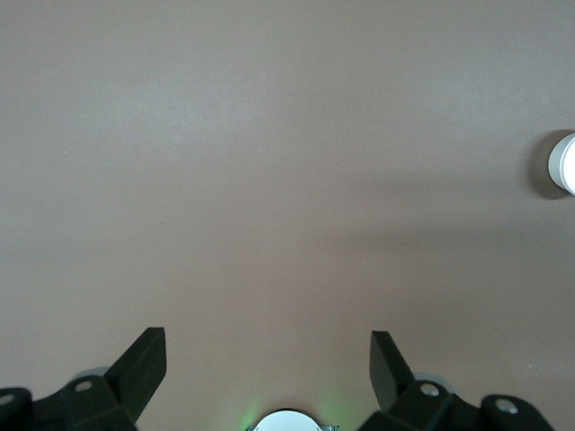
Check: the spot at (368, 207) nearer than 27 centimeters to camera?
No
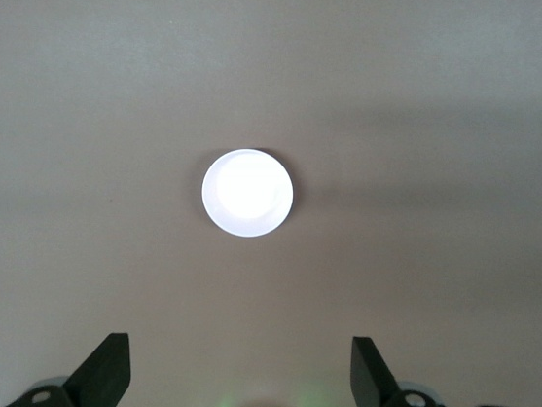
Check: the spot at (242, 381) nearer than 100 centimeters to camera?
Yes
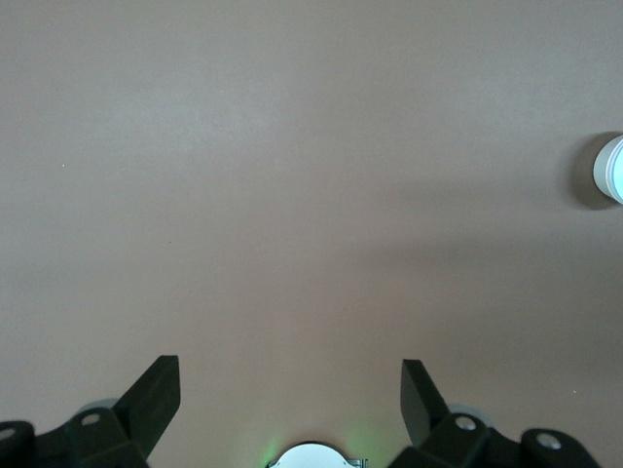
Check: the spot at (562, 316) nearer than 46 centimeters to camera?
No
